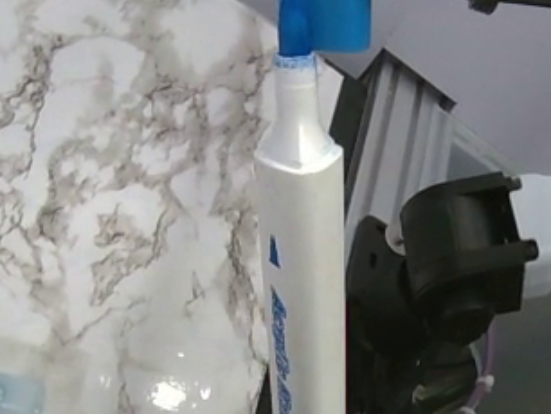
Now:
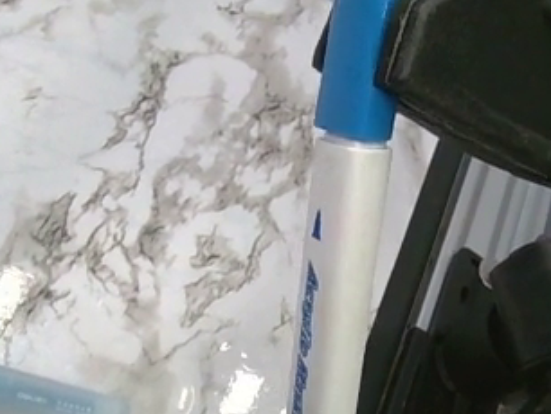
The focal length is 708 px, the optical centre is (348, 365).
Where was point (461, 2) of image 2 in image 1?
moved
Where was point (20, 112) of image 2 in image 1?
out of view
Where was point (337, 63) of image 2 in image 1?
moved
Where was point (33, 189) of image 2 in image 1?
out of view
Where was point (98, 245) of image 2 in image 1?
out of view
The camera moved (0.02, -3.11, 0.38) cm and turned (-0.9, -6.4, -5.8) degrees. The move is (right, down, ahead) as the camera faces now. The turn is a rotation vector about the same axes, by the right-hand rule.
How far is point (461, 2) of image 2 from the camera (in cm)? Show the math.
Match in image 1: it moved, so can't triangulate
Depth by eye ~ 10.3 cm
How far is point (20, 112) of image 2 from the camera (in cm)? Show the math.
Match in image 1: out of view, so can't triangulate
Depth by eye ~ 40.9 cm
